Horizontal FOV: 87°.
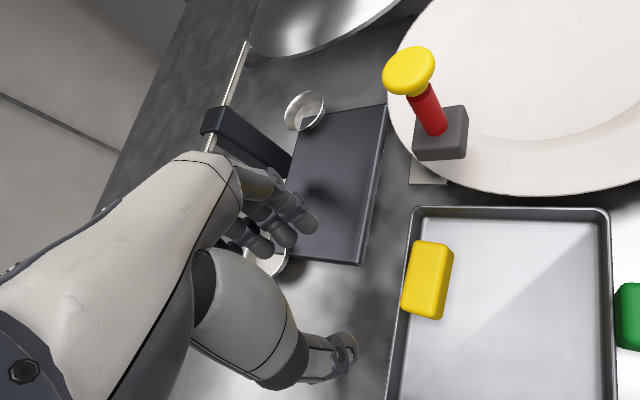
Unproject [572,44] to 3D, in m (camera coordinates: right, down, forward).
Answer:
(0.201, -0.124, 0.270)

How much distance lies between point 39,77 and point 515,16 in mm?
2581

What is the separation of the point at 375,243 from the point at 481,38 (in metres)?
0.216

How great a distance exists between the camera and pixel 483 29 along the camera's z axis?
321 millimetres

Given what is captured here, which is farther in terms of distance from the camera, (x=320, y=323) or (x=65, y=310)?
(x=320, y=323)

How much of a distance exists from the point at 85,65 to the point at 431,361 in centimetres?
272.9

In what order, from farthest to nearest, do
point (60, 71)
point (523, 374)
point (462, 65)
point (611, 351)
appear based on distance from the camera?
point (60, 71)
point (462, 65)
point (523, 374)
point (611, 351)

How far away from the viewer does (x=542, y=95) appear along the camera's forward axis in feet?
0.881

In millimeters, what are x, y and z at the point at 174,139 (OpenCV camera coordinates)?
(-267, -111, 624)

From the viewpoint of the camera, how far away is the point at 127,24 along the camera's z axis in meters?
2.142

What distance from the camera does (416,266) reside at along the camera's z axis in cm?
26.0

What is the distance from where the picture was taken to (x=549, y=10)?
0.956 ft

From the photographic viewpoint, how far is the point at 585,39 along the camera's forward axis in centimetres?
26.6

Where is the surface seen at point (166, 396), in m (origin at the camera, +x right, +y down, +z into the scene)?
(-0.035, 0.045, 0.078)

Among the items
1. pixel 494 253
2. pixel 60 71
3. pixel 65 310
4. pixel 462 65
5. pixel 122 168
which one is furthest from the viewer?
pixel 60 71

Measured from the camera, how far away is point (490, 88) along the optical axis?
29.5cm

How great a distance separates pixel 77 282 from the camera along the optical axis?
0.067 meters

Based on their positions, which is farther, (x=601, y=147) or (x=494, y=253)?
(x=494, y=253)

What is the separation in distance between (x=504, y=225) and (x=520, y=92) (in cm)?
11.1

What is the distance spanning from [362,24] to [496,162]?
21.8 centimetres

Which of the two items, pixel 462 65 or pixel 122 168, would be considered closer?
pixel 462 65

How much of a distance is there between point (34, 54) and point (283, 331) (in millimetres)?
2681

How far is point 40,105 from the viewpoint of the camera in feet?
6.647
